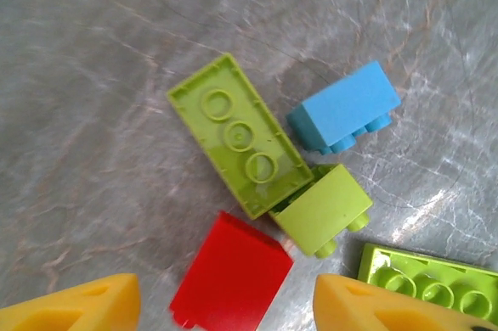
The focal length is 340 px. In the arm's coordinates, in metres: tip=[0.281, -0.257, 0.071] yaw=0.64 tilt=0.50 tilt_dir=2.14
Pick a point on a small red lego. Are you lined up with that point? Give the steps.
Small red lego: pixel (240, 268)
Going straight down, the gripper lands at: (224, 265)
Error right in the picture ~ 0.005 m
Error up in the picture ~ -0.001 m
Picture right, in the arm's axes = (cos(yaw), sin(yaw)) = (cos(0.64), sin(0.64)) = (0.802, 0.597)
Picture up, in the arm's axes = (-sin(yaw), cos(yaw)) = (-0.597, 0.802)
Move = error right * picture right + error up * picture up = 0.005 * (0.802, 0.597) + (-0.001) * (-0.597, 0.802) = (0.005, 0.002) m
Target = tip + move = (0.281, -0.257) + (0.005, 0.002) = (0.286, -0.255) m
Distance to move = sqrt(0.005**2 + 0.002**2) = 0.005 m
Lined up (within 0.02 m)? 0.005 < 0.02, so yes
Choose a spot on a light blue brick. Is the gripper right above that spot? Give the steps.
Light blue brick: pixel (353, 107)
Going straight down, the gripper lands at: (224, 265)
Error right in the picture ~ 0.048 m
Error up in the picture ~ 0.056 m
Picture right, in the arm's axes = (cos(yaw), sin(yaw)) = (cos(0.64), sin(0.64)) = (0.802, 0.597)
Picture up, in the arm's axes = (-sin(yaw), cos(yaw)) = (-0.597, 0.802)
Move = error right * picture right + error up * picture up = 0.048 * (0.802, 0.597) + 0.056 * (-0.597, 0.802) = (0.005, 0.074) m
Target = tip + move = (0.281, -0.257) + (0.005, 0.074) = (0.286, -0.183) m
Distance to move = sqrt(0.005**2 + 0.074**2) = 0.074 m
Lined up (within 0.02 m)? 0.074 >= 0.02, so no
